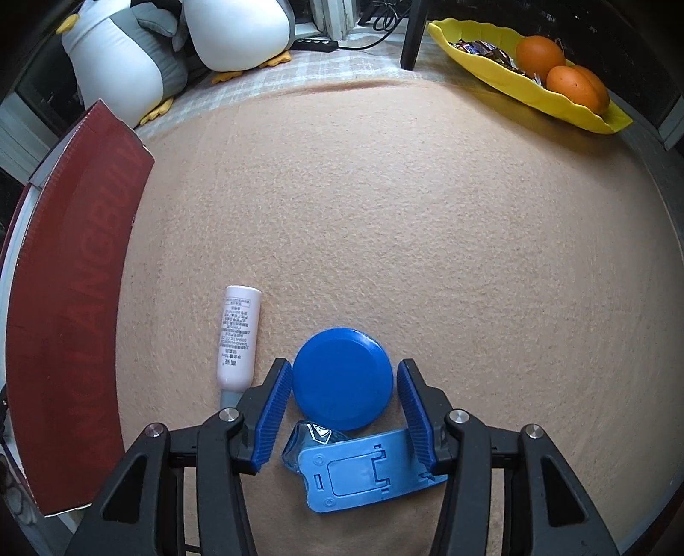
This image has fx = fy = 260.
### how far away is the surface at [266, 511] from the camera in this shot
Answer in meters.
The surface at [266, 511] is at a depth of 0.12 metres.

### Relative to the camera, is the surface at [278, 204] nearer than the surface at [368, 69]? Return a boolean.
true

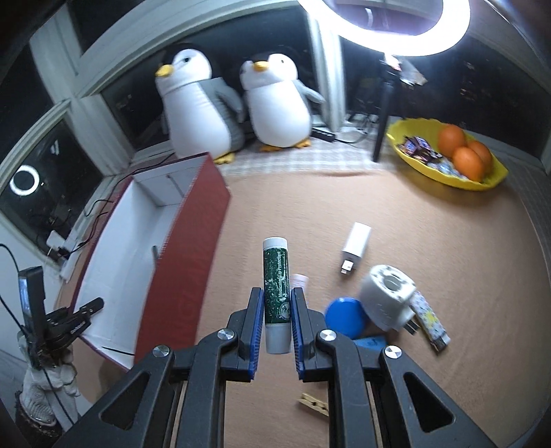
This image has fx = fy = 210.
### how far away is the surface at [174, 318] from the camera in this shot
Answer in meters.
The surface at [174, 318] is at a depth of 0.21 metres.

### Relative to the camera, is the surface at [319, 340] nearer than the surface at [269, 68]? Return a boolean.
true

